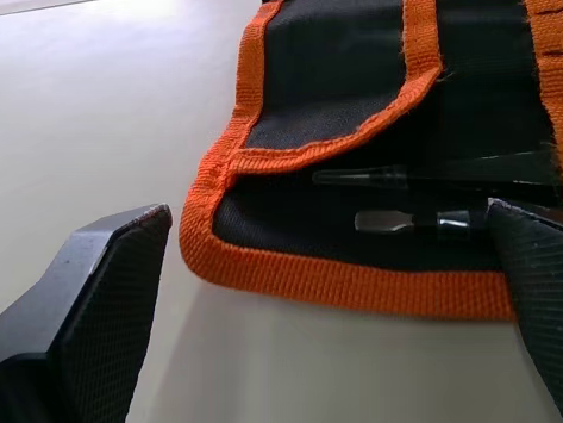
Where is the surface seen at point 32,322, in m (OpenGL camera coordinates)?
(-0.032, -0.014, -0.061)

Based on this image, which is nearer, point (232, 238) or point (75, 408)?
point (75, 408)

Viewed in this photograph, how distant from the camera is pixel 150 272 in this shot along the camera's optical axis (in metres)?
0.090

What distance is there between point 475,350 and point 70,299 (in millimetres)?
77

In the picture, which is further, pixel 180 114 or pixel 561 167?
pixel 180 114

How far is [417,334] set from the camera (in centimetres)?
10.1

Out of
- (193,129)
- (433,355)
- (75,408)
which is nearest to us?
(75,408)

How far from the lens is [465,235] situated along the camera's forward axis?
10.2 centimetres

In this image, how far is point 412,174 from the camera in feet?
0.361

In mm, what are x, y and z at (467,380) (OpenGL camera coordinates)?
(37, -33, -93)

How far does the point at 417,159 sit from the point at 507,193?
22 millimetres

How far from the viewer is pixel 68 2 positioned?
10.14 inches

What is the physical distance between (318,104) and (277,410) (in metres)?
0.080

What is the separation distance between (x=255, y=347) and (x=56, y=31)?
0.209 m

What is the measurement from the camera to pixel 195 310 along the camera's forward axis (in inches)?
4.64

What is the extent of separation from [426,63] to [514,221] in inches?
2.09

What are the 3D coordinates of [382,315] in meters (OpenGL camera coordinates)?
(0.022, -0.023, -0.104)

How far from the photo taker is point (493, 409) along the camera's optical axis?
0.089 meters

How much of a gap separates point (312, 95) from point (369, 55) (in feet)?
0.067

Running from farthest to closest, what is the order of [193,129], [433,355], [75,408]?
[193,129], [433,355], [75,408]

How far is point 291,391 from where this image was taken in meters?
0.100

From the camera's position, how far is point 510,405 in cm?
8.9

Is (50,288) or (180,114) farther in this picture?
(180,114)
